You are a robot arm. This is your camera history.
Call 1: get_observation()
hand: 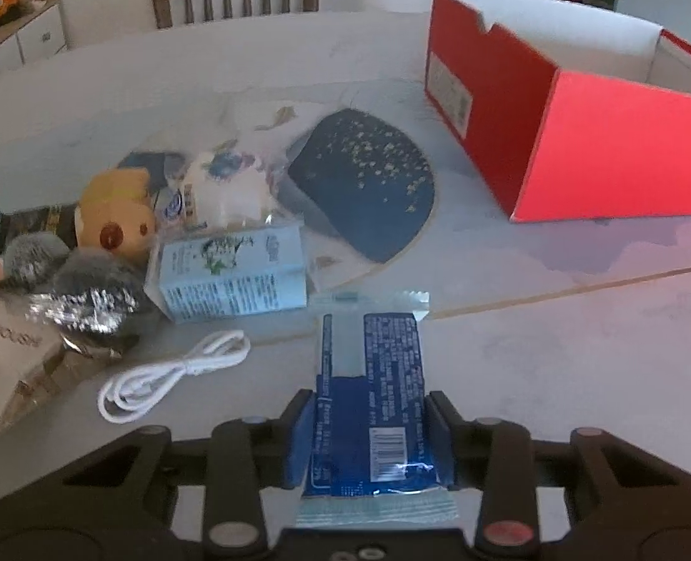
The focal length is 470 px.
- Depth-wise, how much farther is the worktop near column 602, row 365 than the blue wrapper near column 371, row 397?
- Approximately 2.6 in
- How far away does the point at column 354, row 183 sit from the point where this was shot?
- Approximately 12.3 in
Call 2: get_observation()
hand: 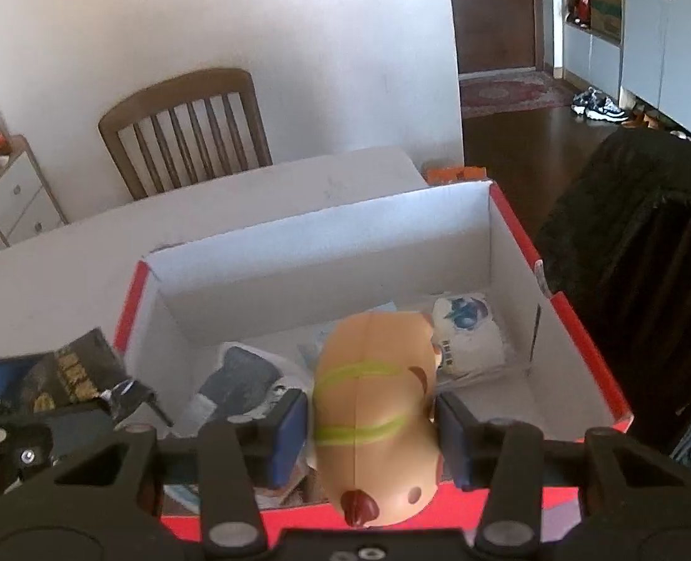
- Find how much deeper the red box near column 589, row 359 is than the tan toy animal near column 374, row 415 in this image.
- Approximately 3.3 in
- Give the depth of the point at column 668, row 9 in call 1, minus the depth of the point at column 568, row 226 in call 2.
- 37.3 in
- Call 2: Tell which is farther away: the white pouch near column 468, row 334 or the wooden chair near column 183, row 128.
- The wooden chair
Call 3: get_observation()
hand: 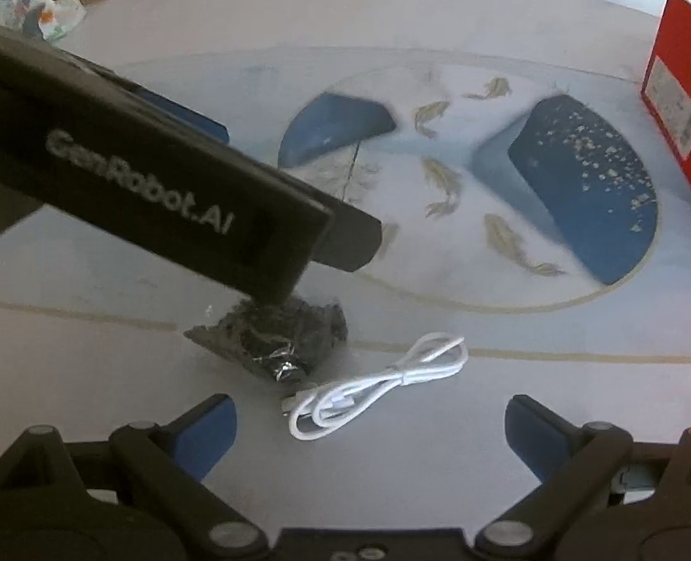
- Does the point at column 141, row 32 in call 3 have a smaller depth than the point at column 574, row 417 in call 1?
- No
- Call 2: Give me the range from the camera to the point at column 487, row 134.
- Approximately 86.2 in
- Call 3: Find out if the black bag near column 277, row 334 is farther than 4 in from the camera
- Yes
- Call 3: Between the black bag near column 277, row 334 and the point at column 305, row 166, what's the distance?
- Approximately 5.2 in
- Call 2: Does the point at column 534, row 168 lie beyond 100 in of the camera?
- No
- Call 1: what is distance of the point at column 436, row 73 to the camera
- Approximately 15.2 in
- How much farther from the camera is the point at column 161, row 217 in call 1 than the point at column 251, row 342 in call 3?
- 2.0 in
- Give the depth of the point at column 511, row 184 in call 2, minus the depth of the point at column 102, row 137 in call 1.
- 58.1 in
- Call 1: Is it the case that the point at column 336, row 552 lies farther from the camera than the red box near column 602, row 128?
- No
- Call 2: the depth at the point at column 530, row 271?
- Approximately 10.7 in
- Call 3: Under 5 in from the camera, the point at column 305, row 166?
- No
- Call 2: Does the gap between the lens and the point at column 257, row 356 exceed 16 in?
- No
